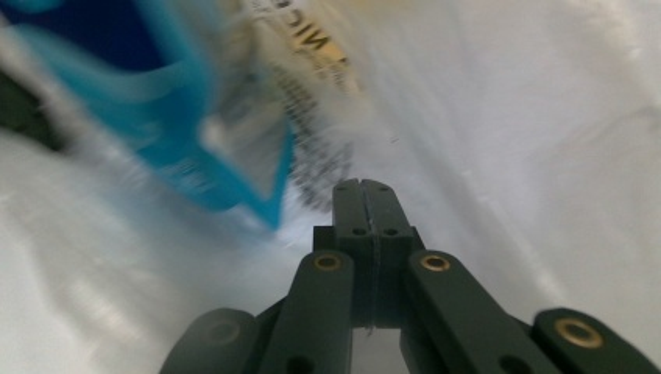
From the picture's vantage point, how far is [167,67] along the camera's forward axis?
67mm

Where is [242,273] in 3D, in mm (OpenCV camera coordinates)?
(-33, 33, 127)

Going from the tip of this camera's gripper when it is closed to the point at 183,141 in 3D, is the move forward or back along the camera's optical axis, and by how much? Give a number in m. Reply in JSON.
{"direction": "back", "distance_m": 0.023}

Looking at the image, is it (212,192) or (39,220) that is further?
(39,220)

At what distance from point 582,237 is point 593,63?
9.4cm

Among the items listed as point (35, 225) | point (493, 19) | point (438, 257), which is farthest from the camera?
point (493, 19)

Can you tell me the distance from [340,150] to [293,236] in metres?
0.045

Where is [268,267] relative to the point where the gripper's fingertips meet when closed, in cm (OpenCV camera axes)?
(-3.2, 2.4, 1.4)

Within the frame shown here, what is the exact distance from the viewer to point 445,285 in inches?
2.43

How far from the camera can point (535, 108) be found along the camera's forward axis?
0.504 ft

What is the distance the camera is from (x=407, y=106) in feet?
0.521

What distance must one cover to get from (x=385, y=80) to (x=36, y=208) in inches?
6.75

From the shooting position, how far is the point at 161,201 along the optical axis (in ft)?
0.468

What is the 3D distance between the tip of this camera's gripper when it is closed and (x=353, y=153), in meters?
0.044

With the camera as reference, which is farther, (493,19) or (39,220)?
(493,19)

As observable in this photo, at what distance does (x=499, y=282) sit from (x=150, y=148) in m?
0.123

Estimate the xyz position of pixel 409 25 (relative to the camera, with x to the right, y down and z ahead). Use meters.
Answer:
(0.044, -0.090, 0.189)

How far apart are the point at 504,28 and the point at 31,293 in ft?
0.823

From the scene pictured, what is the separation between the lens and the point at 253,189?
118 millimetres

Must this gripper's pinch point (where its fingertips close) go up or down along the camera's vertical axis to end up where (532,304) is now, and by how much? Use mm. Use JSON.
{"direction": "down", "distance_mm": 34}

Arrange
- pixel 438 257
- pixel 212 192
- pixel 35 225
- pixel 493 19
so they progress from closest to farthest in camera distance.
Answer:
pixel 438 257, pixel 212 192, pixel 35 225, pixel 493 19

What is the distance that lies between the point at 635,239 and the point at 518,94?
76 millimetres

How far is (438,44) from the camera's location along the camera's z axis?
0.180m

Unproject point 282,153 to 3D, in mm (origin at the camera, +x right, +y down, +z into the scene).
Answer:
(-19, -14, 140)

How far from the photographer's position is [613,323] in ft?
0.360

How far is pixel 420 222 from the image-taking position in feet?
0.438

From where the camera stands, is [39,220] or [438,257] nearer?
[438,257]
